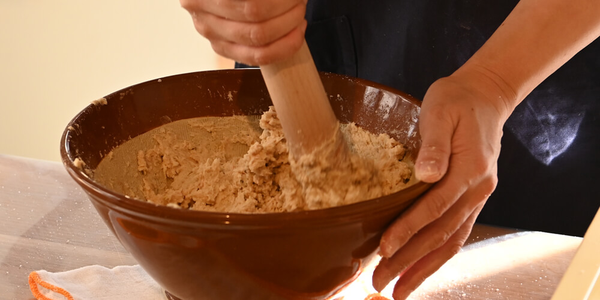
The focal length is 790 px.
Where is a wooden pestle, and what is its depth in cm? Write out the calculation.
Location: (302, 104)
Opposite edges: (284, 61), (333, 163)
Apparent size = √((333 − 284)² + (163 − 61)²) = 113 px
True size ≈ 11.3 cm
Distance from the camera = focal length × true size ÷ apparent size = 790 × 11.3 ÷ 113 = 79.0 cm
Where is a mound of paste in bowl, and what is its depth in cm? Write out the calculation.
Location: (250, 167)
Opposite edges: (99, 165), (411, 170)
Apparent size = √((411 − 99)² + (170 − 165)²) = 312 px
True size ≈ 33.7 cm
Distance from the camera = focal length × true size ÷ apparent size = 790 × 33.7 ÷ 312 = 85.3 cm
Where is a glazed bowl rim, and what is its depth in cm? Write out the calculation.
Location: (228, 218)
Opposite edges: (69, 173), (426, 188)
Apparent size = √((426 − 69)² + (188 − 173)²) = 357 px
True size ≈ 29.8 cm
Distance from the camera = focal length × true size ÷ apparent size = 790 × 29.8 ÷ 357 = 65.9 cm
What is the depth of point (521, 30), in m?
0.860
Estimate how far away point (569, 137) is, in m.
1.070
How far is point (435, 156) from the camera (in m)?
0.729
